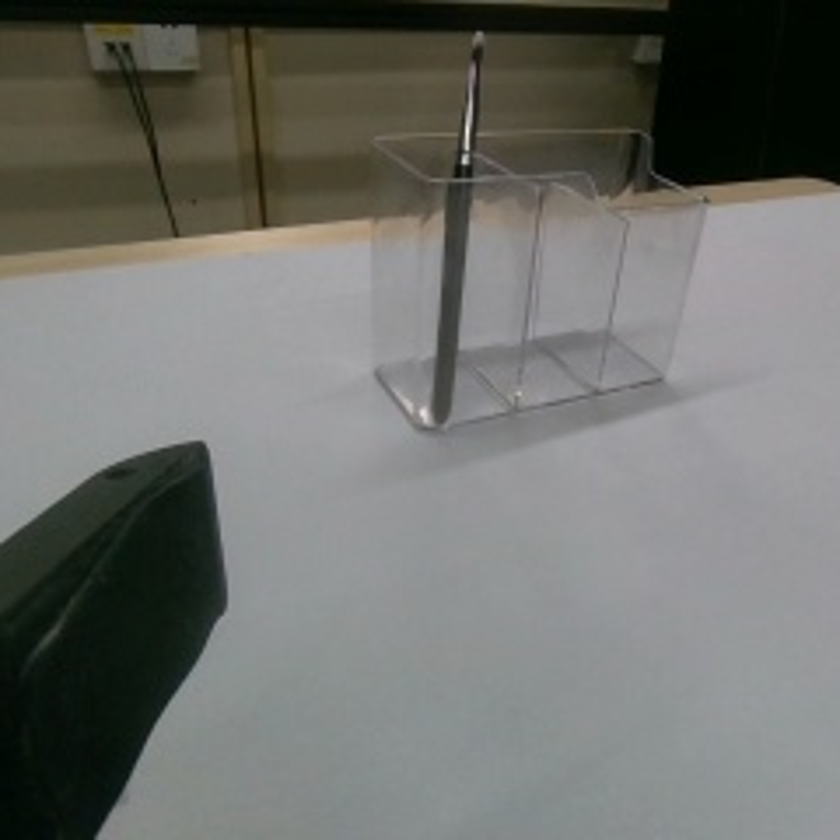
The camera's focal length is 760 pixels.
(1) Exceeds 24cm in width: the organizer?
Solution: nope
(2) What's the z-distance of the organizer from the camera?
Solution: 28.2cm
